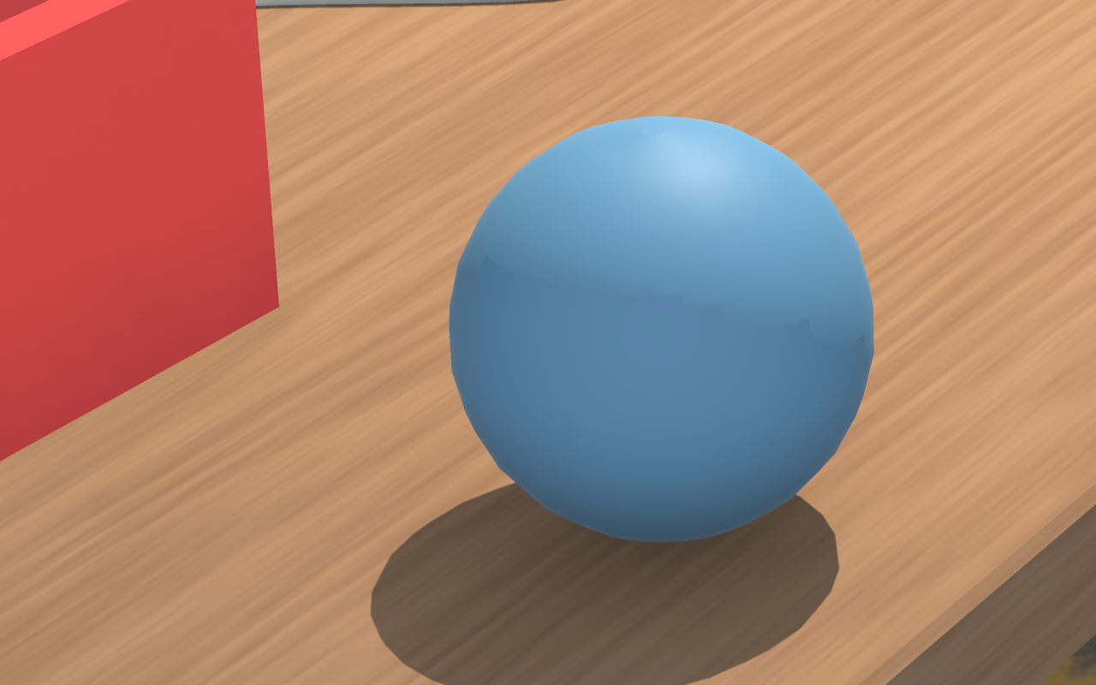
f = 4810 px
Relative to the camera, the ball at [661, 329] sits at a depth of 0.791 m.
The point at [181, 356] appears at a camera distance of 0.913 m.
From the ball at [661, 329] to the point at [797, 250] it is 0.028 m.
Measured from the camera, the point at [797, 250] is 0.802 m away.
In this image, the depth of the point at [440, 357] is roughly 0.909 m.
